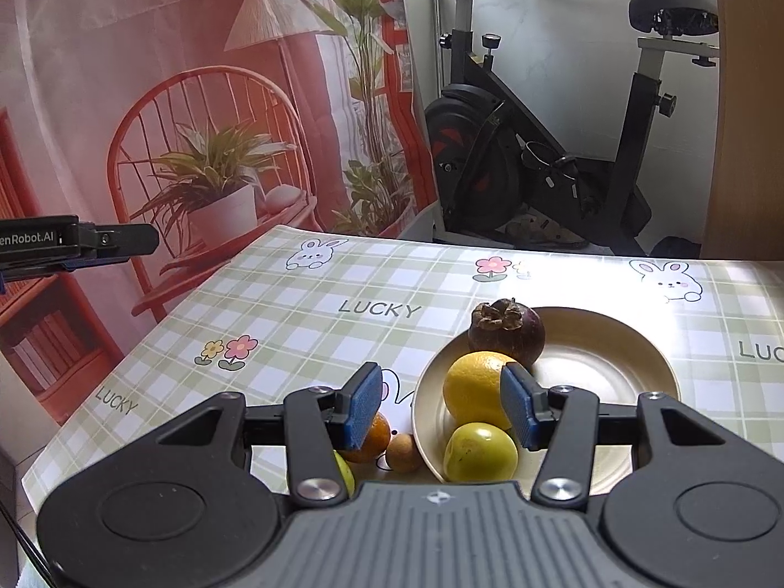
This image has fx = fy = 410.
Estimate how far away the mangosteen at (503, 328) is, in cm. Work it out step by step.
True size ≈ 5.8 cm
Edge pixels: (471, 318), (545, 341)
Size in pixels = √((545 − 471)² + (341 − 318)²) = 77 px
Depth = focal length × true size / size in pixels = 410 × 5.8 / 77 = 30.9 cm
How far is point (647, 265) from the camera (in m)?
0.411
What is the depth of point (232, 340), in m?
0.407
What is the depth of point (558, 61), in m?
1.143
